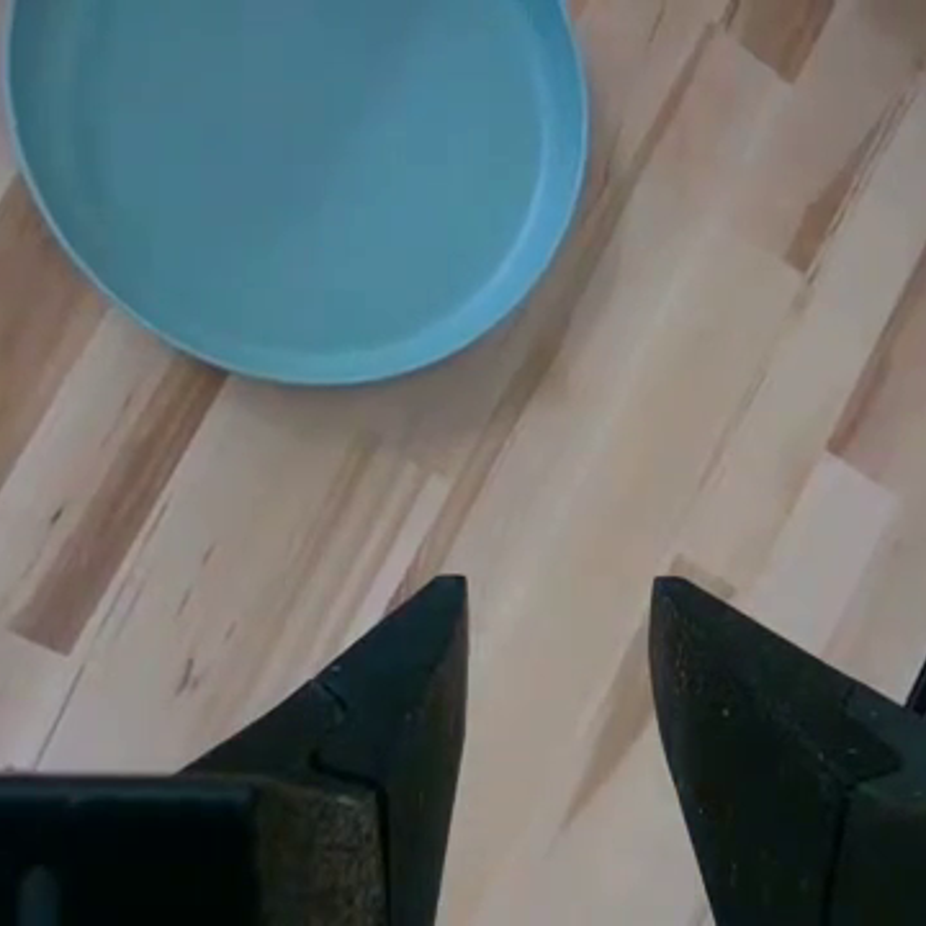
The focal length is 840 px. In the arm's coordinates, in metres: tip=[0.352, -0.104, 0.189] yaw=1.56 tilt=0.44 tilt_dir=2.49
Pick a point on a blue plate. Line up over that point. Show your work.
Blue plate: at (302, 158)
Going straight down, the gripper lands at: (376, 521)
Error right in the image: about -0.027 m
Error up in the image: about 0.127 m
Image right, in the arm's axes = (cos(yaw), sin(yaw)) = (cos(1.56), sin(1.56)) = (0.011, 1.000)
Image up, in the arm's axes = (-sin(yaw), cos(yaw)) = (-1.000, 0.011)
Move = error right * image right + error up * image up = -0.027 * (0.011, 1.000) + 0.127 * (-1.000, 0.011) = (-0.127, -0.026) m
Goal = tip + move = (0.352, -0.104) + (-0.127, -0.026) = (0.225, -0.130) m
Length of the move = sqrt((-0.127)^2 + (-0.026)^2) = 0.130 m
Already lined up (within 0.02 m)? 0.130 >= 0.02, so no
